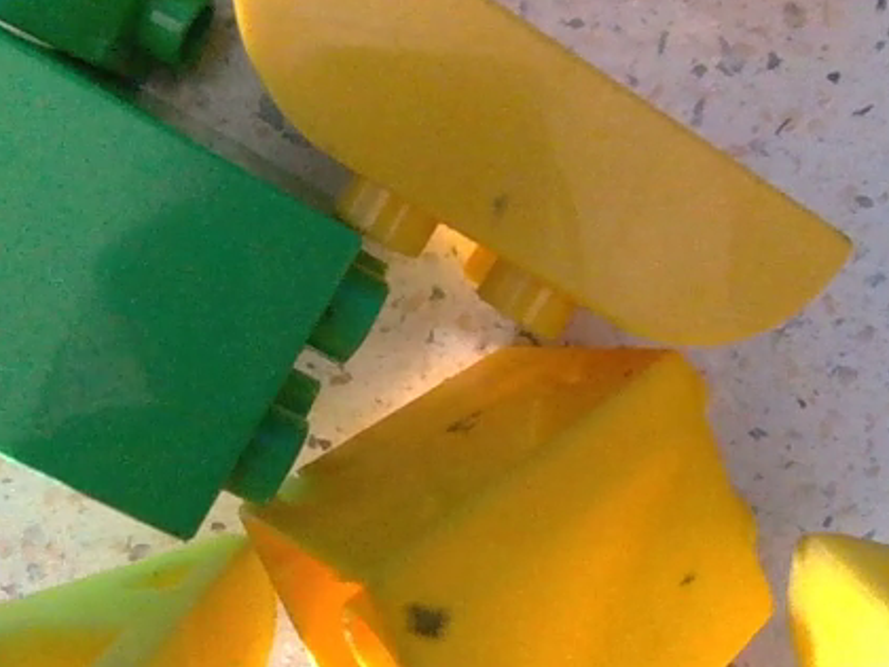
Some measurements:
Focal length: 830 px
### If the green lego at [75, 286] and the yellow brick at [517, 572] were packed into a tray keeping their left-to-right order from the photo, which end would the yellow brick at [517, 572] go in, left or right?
Right

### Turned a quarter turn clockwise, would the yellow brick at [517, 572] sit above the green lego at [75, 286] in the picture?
No

